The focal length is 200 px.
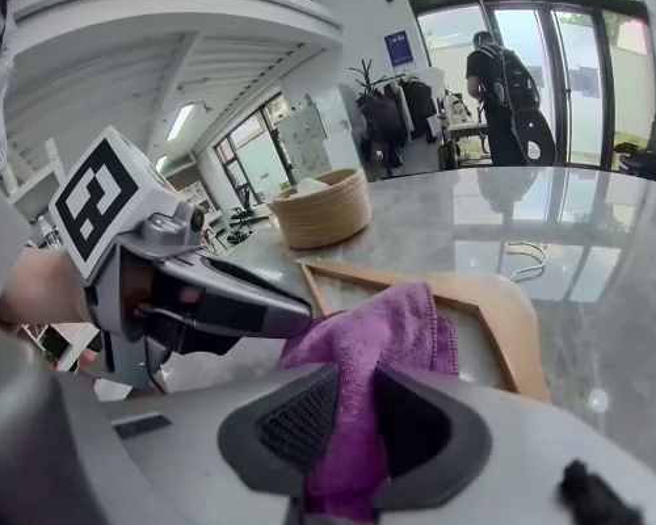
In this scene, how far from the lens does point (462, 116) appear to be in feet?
5.720

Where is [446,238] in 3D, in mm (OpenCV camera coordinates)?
(154, -33, 230)

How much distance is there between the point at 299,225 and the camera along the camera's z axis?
1.019 ft

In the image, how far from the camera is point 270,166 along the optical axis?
175.08 inches

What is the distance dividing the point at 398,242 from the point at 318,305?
0.142 meters

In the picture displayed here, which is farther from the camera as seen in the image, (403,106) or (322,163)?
(322,163)

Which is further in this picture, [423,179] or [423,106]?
[423,106]

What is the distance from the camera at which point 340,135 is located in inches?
101.16

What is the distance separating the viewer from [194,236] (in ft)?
0.526

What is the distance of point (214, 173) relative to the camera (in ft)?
17.021

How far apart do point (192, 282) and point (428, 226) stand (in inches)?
11.29

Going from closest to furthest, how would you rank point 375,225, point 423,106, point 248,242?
point 375,225
point 248,242
point 423,106

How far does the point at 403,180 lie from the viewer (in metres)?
0.516

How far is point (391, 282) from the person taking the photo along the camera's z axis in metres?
0.191

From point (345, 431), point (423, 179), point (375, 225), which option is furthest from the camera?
point (423, 179)

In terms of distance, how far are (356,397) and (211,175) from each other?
6.722 metres

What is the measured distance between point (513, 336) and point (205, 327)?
20.5 cm

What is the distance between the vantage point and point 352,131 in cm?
247.8

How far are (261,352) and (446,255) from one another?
236 millimetres

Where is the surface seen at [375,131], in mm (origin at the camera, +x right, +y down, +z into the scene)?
(521, -1539, 2046)

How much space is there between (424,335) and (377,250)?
0.169 meters

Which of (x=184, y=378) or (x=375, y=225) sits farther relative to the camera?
(x=375, y=225)

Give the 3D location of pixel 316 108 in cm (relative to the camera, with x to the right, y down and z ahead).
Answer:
(-22.5, -226.2, 253.1)
